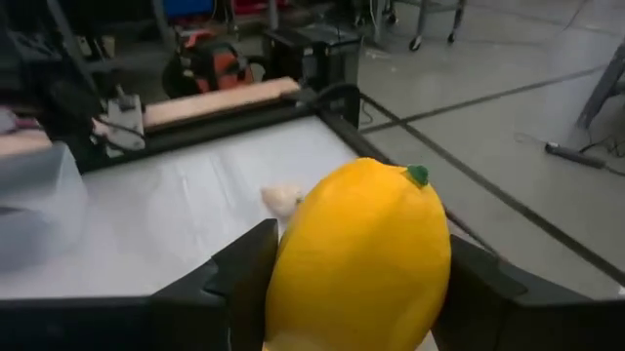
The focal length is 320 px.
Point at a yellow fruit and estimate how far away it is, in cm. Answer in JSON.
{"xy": [361, 276], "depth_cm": 7.2}
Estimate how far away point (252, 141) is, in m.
0.49
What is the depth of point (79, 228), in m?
0.34
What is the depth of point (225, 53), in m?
1.75
